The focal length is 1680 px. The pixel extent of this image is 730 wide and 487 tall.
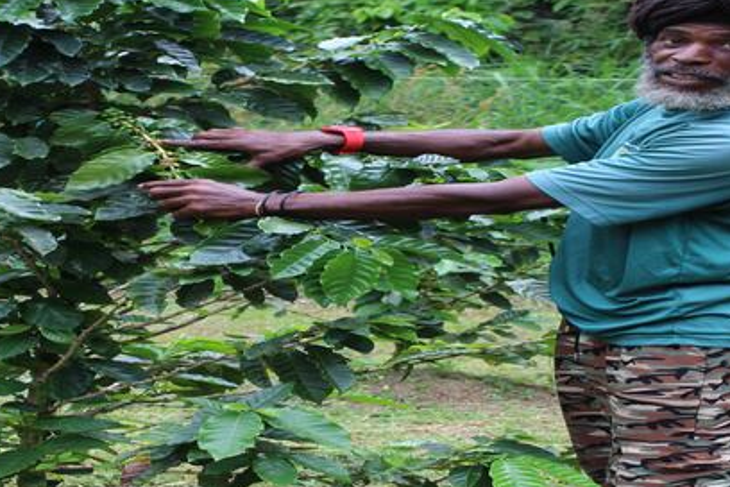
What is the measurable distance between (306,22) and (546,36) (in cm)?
187

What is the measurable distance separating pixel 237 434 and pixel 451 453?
76 cm

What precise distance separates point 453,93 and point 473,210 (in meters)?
7.86

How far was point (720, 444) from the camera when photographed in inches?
134

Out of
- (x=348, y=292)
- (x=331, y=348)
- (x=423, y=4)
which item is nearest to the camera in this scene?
(x=348, y=292)

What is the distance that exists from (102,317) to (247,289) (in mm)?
351

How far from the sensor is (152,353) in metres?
4.29

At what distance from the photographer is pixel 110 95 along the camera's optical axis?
4399 millimetres

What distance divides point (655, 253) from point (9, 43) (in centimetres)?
146

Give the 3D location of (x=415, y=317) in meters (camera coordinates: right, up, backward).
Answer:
(0.13, -0.18, -4.16)

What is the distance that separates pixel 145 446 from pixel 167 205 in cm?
76

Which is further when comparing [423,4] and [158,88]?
[423,4]

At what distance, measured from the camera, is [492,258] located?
396 centimetres

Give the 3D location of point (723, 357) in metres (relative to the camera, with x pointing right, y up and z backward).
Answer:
(0.71, -0.23, -3.37)

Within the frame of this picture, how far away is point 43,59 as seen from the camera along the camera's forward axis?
3756 millimetres

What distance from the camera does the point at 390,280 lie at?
3374 millimetres

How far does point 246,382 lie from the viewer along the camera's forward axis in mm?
4430

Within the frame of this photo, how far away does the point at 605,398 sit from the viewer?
358 centimetres

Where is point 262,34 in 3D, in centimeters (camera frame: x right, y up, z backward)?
(-25, 50, -403)

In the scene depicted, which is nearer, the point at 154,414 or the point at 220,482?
the point at 220,482

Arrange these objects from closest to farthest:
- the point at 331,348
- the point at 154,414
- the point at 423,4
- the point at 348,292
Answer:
the point at 348,292
the point at 331,348
the point at 154,414
the point at 423,4

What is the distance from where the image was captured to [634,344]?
11.3ft

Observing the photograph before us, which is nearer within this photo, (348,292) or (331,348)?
(348,292)
